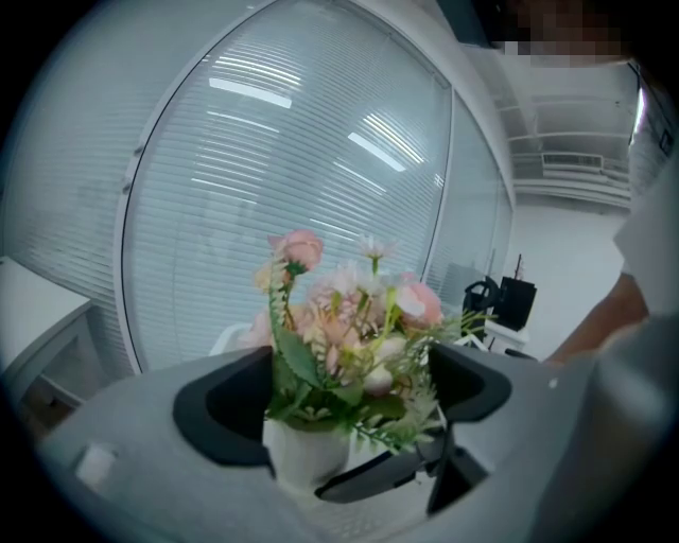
Input: the depth at point column 263, row 169? Use inches.
Output: 14.2 inches
Input: Next, the distance between point column 364, row 204 and point column 263, row 169. Use inches.
Output: 13.3 inches
Input: camera to point column 198, row 322 distance pls
Use inches.
Output: 14.0 inches
Input: Who is nearer to the camera, point column 432, row 206 or point column 463, row 233?
Output: point column 432, row 206
Input: Estimate how far from the lens point column 318, row 234 is. Use inches.
Output: 19.1 inches
Input: How far from the camera would you say point column 364, row 204 is? Use inches.
Output: 21.1 inches
Input: distance from camera to point column 370, row 141? Use inches.
Output: 19.0 inches
